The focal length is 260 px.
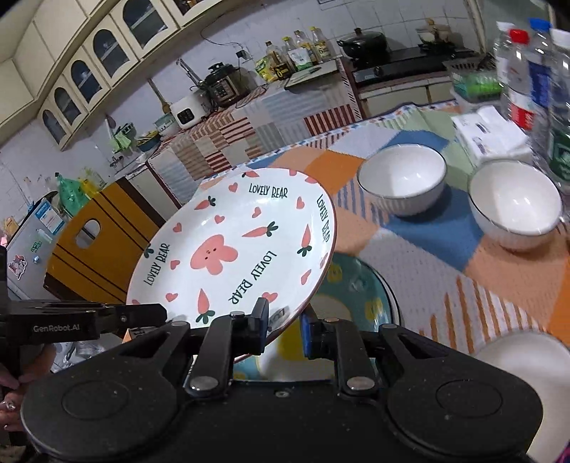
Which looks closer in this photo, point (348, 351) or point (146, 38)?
point (348, 351)

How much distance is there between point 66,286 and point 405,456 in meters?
0.726

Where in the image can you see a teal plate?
(359, 285)

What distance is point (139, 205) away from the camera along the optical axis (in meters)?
0.719

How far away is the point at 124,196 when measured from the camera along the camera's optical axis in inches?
26.97

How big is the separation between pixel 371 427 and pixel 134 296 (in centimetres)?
21.7

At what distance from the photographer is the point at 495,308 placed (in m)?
0.191

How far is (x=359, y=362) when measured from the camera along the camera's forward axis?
67 millimetres

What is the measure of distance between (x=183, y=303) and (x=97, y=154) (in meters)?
2.646

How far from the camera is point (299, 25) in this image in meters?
1.153

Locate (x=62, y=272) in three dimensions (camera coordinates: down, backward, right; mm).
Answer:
(63, -500, -549)

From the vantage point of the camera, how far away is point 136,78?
1.476 meters

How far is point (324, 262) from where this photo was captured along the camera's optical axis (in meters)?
0.140

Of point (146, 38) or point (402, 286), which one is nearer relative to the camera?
point (402, 286)

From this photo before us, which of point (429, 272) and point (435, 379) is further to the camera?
point (429, 272)

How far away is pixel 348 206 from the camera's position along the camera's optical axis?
0.391 m

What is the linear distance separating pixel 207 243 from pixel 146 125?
2093 millimetres

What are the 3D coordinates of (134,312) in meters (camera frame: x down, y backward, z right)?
(0.052, -0.185, -0.116)
